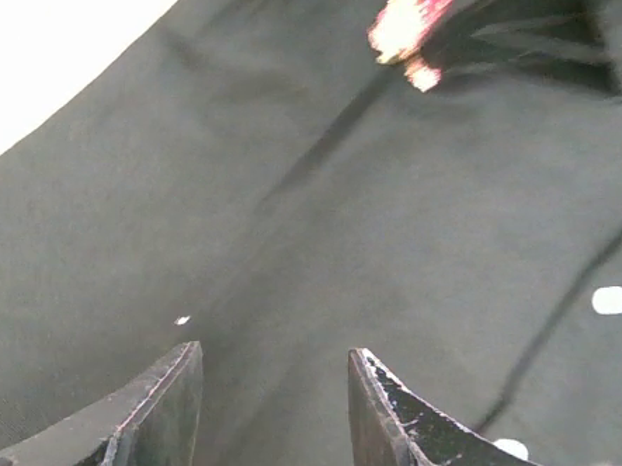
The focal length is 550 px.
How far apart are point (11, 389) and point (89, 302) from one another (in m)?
0.034

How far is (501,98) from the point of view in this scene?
23.2 centimetres

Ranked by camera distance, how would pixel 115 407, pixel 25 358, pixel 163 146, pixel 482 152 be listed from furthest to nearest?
1. pixel 482 152
2. pixel 163 146
3. pixel 25 358
4. pixel 115 407

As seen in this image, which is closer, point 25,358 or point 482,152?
point 25,358

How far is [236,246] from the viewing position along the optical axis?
0.620ft

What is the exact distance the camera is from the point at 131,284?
0.176 meters

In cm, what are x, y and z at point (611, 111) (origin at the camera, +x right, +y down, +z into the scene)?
(13.3, -5.4, 24.7)

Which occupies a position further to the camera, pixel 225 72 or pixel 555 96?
pixel 555 96

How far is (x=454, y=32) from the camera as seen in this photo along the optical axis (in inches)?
7.57

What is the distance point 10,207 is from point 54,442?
0.115 metres

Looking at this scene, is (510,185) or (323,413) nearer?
(323,413)

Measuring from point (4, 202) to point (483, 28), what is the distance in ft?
0.539

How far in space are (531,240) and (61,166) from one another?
178 millimetres

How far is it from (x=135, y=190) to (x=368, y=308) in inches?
3.58

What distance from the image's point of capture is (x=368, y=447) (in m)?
0.103

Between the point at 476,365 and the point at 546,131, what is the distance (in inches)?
4.10

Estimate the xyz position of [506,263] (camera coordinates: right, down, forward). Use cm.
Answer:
(7.7, 1.2, 21.7)

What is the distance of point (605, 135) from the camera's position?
9.57 inches

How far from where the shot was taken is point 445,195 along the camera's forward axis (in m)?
0.216

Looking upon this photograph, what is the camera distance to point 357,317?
0.196 metres

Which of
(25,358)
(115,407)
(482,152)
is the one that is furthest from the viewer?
(482,152)

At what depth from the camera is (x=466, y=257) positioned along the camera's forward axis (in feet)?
0.700

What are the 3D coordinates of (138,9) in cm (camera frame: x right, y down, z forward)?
(-6.0, -7.8, 19.4)
